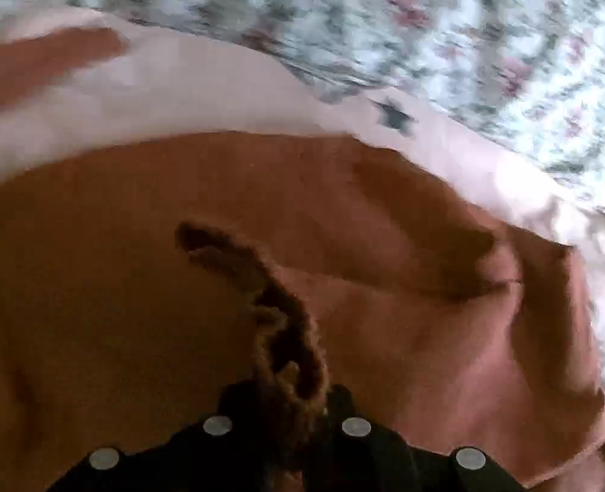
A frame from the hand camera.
<question>depth of the surface at column 433, row 279
a) 35.1 cm b) 23.4 cm</question>
<answer>b</answer>
<question>How long would a straight line from the surface at column 132, row 30 to the surface at column 100, row 76 be?
a) 4.4 cm b) 6.6 cm c) 2.9 cm d) 1.9 cm</question>
<answer>b</answer>
<question>In terms of distance from the camera, by what margin does the surface at column 362, row 258 exceed the surface at column 183, row 361?
a) 7.1 cm b) 14.4 cm c) 29.1 cm d) 58.8 cm</question>
<answer>a</answer>
<question>Range to the surface at column 128, row 431?
a) 12.5 cm b) 23.8 cm c) 45.3 cm</question>
<answer>a</answer>
<question>How much extra depth does the surface at column 100, row 76 have over the surface at column 368, row 382?
a) 6.1 cm b) 4.2 cm c) 2.0 cm d) 2.9 cm</question>
<answer>b</answer>
